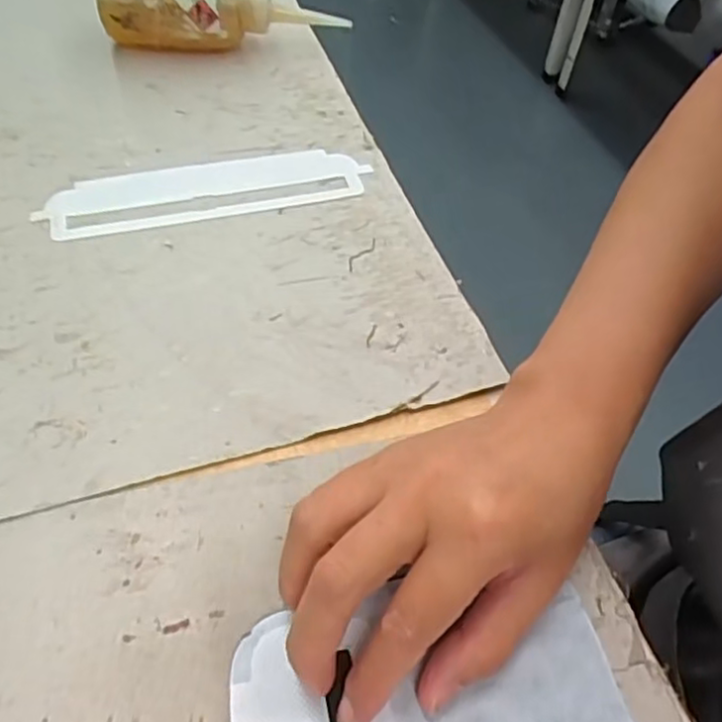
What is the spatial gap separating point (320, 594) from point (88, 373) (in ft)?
0.55

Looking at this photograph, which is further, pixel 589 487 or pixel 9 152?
pixel 9 152

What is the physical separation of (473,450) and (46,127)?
0.35 m

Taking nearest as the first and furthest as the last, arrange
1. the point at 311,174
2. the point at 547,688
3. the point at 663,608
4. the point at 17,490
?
the point at 547,688 < the point at 17,490 < the point at 663,608 < the point at 311,174

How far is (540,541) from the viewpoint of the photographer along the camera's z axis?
0.736ft

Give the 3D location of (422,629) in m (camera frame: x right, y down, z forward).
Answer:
(0.020, 0.085, 0.210)

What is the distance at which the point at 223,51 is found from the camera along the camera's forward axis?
48.7 centimetres

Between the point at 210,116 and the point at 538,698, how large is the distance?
38.5 centimetres

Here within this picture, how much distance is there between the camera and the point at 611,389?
26.2 centimetres

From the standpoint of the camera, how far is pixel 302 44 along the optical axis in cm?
49.4

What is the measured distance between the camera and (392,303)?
34.6 centimetres

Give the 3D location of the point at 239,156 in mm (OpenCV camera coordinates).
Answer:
(-76, -128, 421)

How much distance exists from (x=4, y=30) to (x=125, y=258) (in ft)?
0.86

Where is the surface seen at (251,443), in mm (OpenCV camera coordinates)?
(-47, 36, 291)

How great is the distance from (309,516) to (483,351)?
141mm

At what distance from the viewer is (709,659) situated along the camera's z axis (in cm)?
31.1

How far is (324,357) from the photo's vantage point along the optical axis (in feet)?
1.06

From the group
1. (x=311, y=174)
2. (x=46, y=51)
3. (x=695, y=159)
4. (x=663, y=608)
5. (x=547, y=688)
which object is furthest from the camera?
(x=46, y=51)

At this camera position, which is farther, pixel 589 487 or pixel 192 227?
pixel 192 227

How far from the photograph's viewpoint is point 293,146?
1.403 ft

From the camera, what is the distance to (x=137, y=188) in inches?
15.61

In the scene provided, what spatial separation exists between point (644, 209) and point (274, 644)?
0.25m

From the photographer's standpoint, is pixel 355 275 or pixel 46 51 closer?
pixel 355 275
